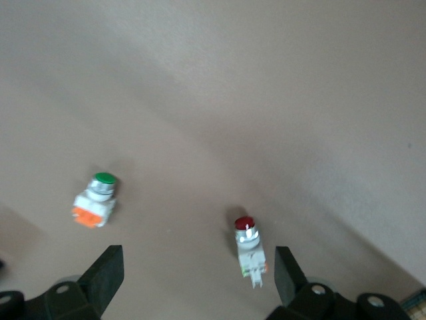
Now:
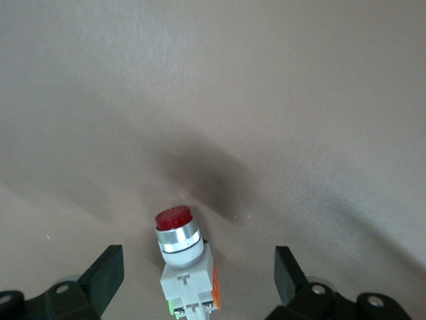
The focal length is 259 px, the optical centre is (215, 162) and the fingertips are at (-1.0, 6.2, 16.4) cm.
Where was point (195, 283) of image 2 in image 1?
[257, 257]
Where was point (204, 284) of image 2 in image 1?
[261, 257]
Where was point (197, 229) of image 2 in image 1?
[256, 229]
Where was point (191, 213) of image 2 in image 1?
[253, 220]
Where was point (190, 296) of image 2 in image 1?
[253, 263]
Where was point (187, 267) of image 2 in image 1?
[251, 249]
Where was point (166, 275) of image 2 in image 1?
[241, 253]
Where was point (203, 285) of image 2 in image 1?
[260, 258]
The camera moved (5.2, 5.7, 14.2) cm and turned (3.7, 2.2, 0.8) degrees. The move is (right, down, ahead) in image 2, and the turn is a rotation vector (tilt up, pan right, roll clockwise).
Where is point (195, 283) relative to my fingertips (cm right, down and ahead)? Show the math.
Match in image 1: (257, 257)
Lens distortion: small
Corrected for the turn = (257, 257) rotated by (-3.7, -2.2, -0.8) degrees = (249, 275)
Disparity in x = 249 - 195 = 54 px
Pixels from centre = 249 - 215 = 34 px
Depth = (focal length * move right - pixels from centre * move ahead) / disparity = (259 * 5.2 - 34 * 14.2) / 54 = (1346.8 - 482.8) / 54 = 864 / 54 = 16.0 cm
Right of the camera = (x - centre x) * depth / focal length = (195 - 215) * 16.0 / 259 = -1.2 cm
Down from the camera = (y - centre y) * depth / focal length = (283 - 162) * 16.0 / 259 = 7.5 cm
Offset = (right, down, depth) - fingertips = (-1.2, 7.5, 16.0) - (-1.0, 6.2, 16.4) = (-0.2, 1.3, -0.4) cm
Between the fingers? maybe
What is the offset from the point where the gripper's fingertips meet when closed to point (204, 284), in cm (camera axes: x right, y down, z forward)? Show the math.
Match in image 1: (261, 257)
Lens distortion: small
Corrected for the turn = (261, 257) rotated by (-3.7, -2.2, -0.8) degrees = (253, 275)
Disparity in x = 253 - 204 = 49 px
Pixels from centre = 253 - 215 = 38 px
Depth = (focal length * move right - pixels from centre * move ahead) / disparity = (259 * 5.2 - 38 * 14.2) / 49 = (1346.8 - 539.6) / 49 = 807.2 / 49 = 16.5 cm
Right of the camera = (x - centre x) * depth / focal length = (204 - 215) * 16.5 / 259 = -0.7 cm
Down from the camera = (y - centre y) * depth / focal length = (284 - 162) * 16.5 / 259 = 7.8 cm
Offset = (right, down, depth) - fingertips = (-0.7, 7.8, 16.5) - (-1.0, 6.2, 16.4) = (0.3, 1.6, 0.1) cm
Between the fingers? maybe
